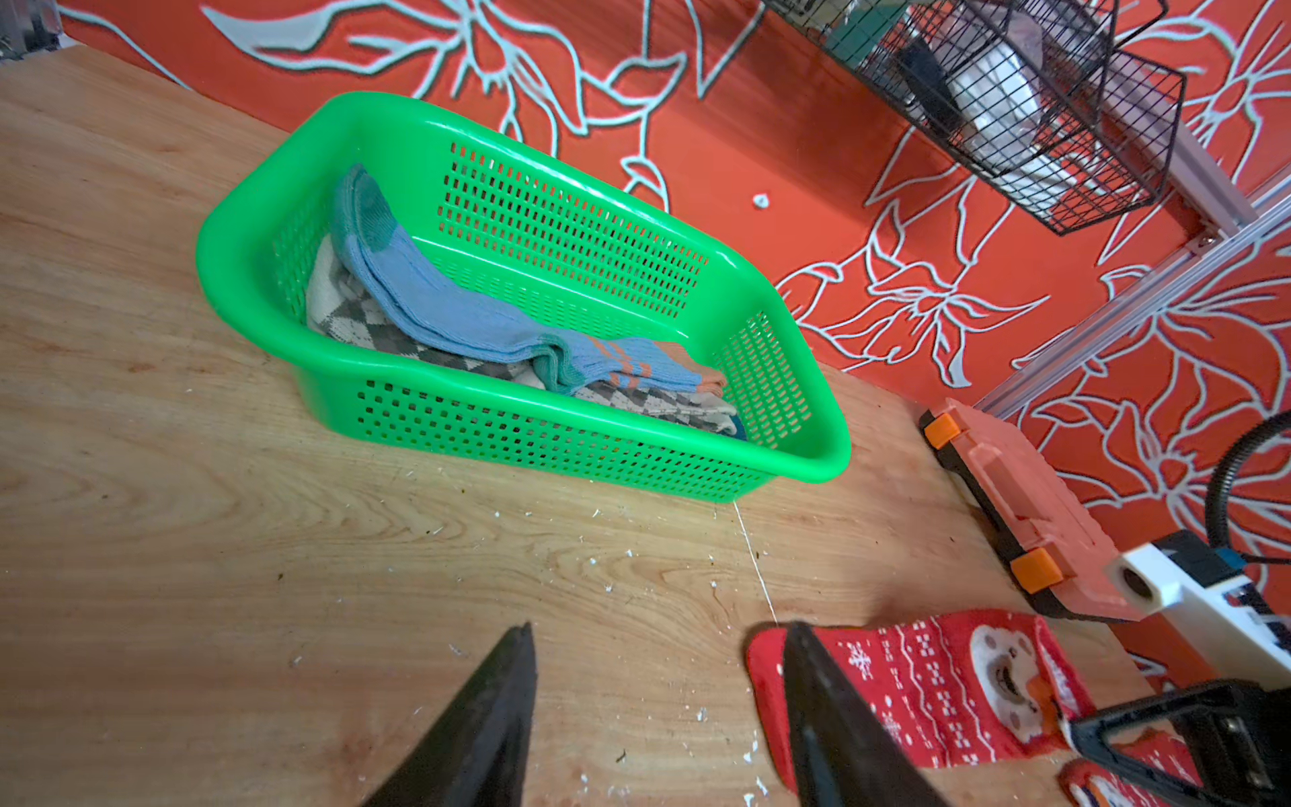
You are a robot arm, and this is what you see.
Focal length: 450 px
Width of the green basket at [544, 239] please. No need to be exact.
It measures about 34 centimeters.
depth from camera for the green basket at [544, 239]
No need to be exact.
It's roughly 40 centimeters from the lens.
